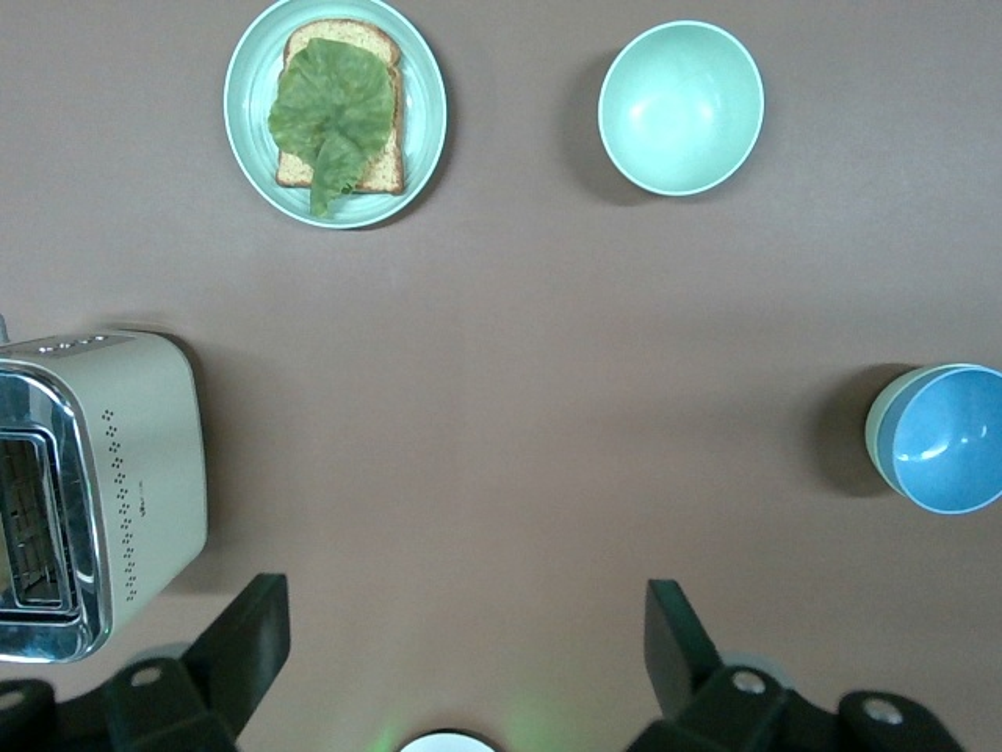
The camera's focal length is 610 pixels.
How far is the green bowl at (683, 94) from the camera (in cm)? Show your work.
Real span: about 13.6 cm
Edges: (598, 108), (763, 108)
Apparent span = 763 - 598 = 165 px
Distance = focal length * real span / apparent span = 610 * 13.6 / 165 = 50.3 cm
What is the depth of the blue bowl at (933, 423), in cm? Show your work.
Real span: about 13.1 cm
Edges: (933, 367), (933, 511)
Apparent span = 511 - 367 = 144 px
Distance = focal length * real span / apparent span = 610 * 13.1 / 144 = 55.5 cm
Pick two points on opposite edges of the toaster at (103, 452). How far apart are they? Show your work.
Real span: about 27.1 cm
Edges: (103, 331), (103, 643)
Apparent span = 643 - 331 = 312 px
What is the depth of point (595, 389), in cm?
60.5
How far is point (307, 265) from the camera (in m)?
0.589
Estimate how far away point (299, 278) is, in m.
0.592
